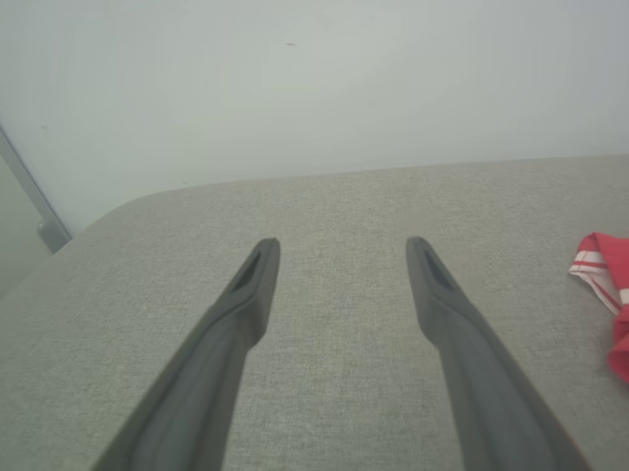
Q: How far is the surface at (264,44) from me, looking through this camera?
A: Seen from the camera, the surface at (264,44) lies at a depth of 526 mm.
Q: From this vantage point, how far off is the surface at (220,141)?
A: The distance from the camera to the surface at (220,141) is 637 mm.
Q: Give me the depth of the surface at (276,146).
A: The distance from the camera to the surface at (276,146) is 622 mm.
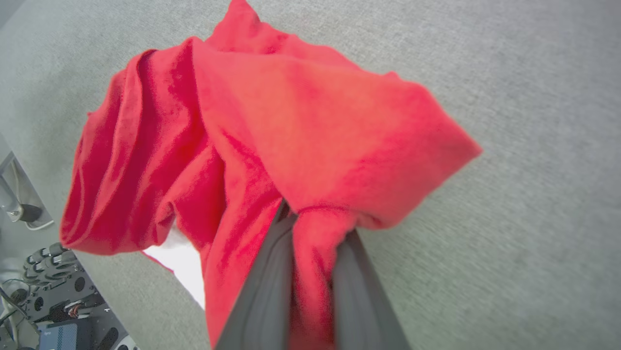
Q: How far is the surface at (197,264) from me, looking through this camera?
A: Seen from the camera, the surface at (197,264) lies at a depth of 138 mm.
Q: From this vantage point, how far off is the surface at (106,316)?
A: The distance from the camera to the surface at (106,316) is 410 mm.
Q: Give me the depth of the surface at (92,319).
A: The distance from the camera to the surface at (92,319) is 414 mm.
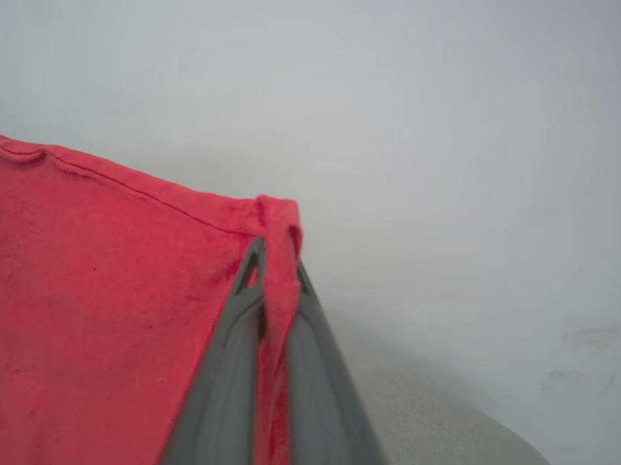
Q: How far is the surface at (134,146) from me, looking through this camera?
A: Seen from the camera, the surface at (134,146) lies at a depth of 620 mm.
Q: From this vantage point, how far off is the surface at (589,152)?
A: The distance from the camera to the surface at (589,152) is 400 mm.
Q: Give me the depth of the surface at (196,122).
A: The distance from the camera to the surface at (196,122) is 549 mm.
